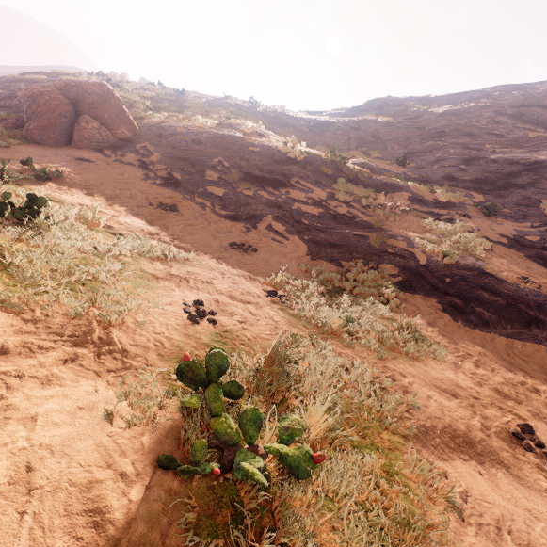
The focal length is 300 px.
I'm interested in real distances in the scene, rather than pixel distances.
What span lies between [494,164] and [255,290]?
15355 mm

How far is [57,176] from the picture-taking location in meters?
7.42

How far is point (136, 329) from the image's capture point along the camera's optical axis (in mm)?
2779

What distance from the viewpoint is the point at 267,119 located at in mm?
22047

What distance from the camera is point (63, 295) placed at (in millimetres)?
2837

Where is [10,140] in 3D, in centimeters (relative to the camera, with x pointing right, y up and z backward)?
(-848, 428, -994)

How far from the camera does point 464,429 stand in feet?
9.42

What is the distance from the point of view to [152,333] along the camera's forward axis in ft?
9.18

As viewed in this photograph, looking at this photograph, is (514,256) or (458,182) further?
(458,182)

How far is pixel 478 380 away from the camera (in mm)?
3964

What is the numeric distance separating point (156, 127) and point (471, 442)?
14923mm

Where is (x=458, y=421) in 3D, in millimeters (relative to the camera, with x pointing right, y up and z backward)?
(1852, -1484, -2971)

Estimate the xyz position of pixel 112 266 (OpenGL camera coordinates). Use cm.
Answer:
(-202, 8, -381)

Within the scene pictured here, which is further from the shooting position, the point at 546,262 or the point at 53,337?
the point at 546,262

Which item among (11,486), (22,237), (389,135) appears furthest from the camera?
(389,135)

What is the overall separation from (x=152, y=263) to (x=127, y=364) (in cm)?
259

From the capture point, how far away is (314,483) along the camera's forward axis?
1.75 metres

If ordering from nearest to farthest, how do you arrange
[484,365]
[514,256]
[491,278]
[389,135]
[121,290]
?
[121,290] → [484,365] → [491,278] → [514,256] → [389,135]

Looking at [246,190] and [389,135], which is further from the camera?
[389,135]

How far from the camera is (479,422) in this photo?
3.07m

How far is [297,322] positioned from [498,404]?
2573 millimetres

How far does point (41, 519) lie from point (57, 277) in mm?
2420

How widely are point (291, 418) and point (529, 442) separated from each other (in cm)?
281
